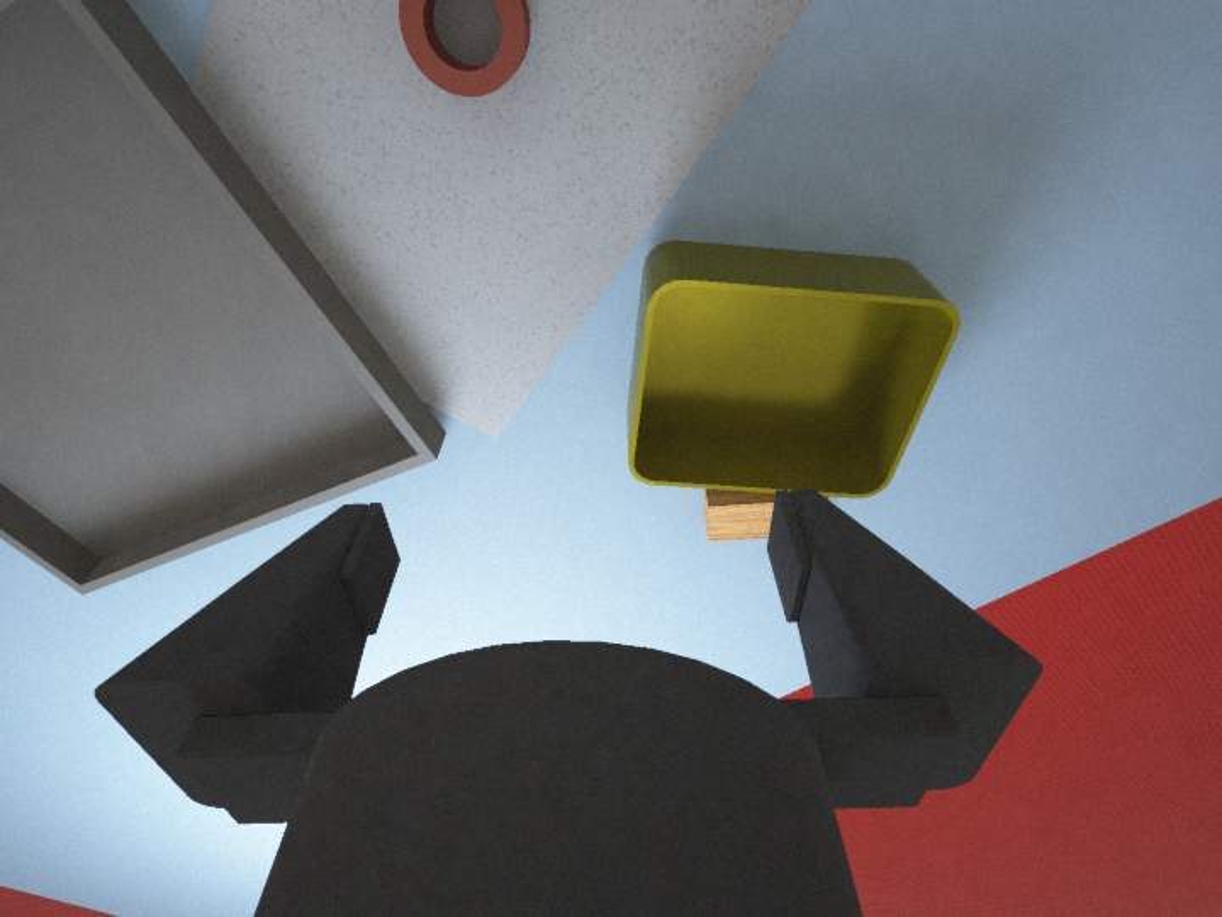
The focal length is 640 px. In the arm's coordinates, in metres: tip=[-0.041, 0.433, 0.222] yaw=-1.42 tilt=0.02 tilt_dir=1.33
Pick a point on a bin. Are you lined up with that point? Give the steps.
Bin: at (781, 367)
Where the gripper would land: (601, 188)
Gap right in the picture ≈ 0.102 m
Gap up in the picture ≈ -0.103 m
Picture right, in the arm's axes = (cos(yaw), sin(yaw)) = (cos(-1.42), sin(-1.42)) = (0.150, -0.989)
Picture up, in the arm's axes = (-sin(yaw), cos(yaw)) = (0.989, 0.150)
Move = gap right · picture right + gap up · picture up = 0.102 · (0.150, -0.989) + (-0.103) · (0.989, 0.150) = (-0.087, -0.116) m
Goal = tip + move = (-0.041, 0.433) + (-0.087, -0.116) = (-0.128, 0.317) m
Length of the move = √((-0.087)² + (-0.116)²) = 0.145 m
Lined up (within 0.02 m)? 0.145 ≥ 0.02, so no
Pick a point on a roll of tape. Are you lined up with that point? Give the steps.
Roll of tape: at (454, 68)
Where the gripper would land: (601, 188)
Gap right in the picture ≈ -0.059 m
Gap up in the picture ≈ 0.055 m
Picture right, in the arm's axes = (cos(yaw), sin(yaw)) = (cos(-1.42), sin(-1.42)) = (0.150, -0.989)
Picture up, in the arm's axes = (-sin(yaw), cos(yaw)) = (0.989, 0.150)
Move = gap right · picture right + gap up · picture up = -0.059 · (0.150, -0.989) + 0.055 · (0.989, 0.150) = (0.046, 0.067) m
Goal = tip + move = (-0.041, 0.433) + (0.046, 0.067) = (0.005, 0.500) m
Length of the move = √(0.046² + 0.067²) = 0.081 m
Lined up (within 0.02 m)? 0.081 ≥ 0.02, so no
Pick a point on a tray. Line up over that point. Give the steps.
Tray: at (162, 320)
Where the gripper would land: (601, 188)
Gap right in the picture ≈ -0.249 m
Gap up in the picture ≈ -0.063 m
Picture right, in the arm's axes = (cos(yaw), sin(yaw)) = (cos(-1.42), sin(-1.42)) = (0.150, -0.989)
Picture up, in the arm's axes = (-sin(yaw), cos(yaw)) = (0.989, 0.150)
Move = gap right · picture right + gap up · picture up = -0.249 · (0.150, -0.989) + (-0.063) · (0.989, 0.150) = (-0.100, 0.237) m
Goal = tip + move = (-0.041, 0.433) + (-0.100, 0.237) = (-0.141, 0.670) m
Length of the move = √((-0.100)² + 0.237²) = 0.257 m
Lined up to begin with (within 0.02 m)? 0.257 ≥ 0.02, so no
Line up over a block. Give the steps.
Block: at (737, 515)
Where the gripper would land: (601, 188)
Gap right in the picture ≈ 0.082 m
Gap up in the picture ≈ -0.203 m
Picture right, in the arm's axes = (cos(yaw), sin(yaw)) = (cos(-1.42), sin(-1.42)) = (0.150, -0.989)
Picture up, in the arm's axes = (-sin(yaw), cos(yaw)) = (0.989, 0.150)
Move = gap right · picture right + gap up · picture up = 0.082 · (0.150, -0.989) + (-0.203) · (0.989, 0.150) = (-0.188, -0.112) m
Goal = tip + move = (-0.041, 0.433) + (-0.188, -0.112) = (-0.229, 0.321) m
Length of the move = √((-0.188)² + (-0.112)²) = 0.219 m
Lined up to begin with (within 0.02 m)? 0.219 ≥ 0.02, so no
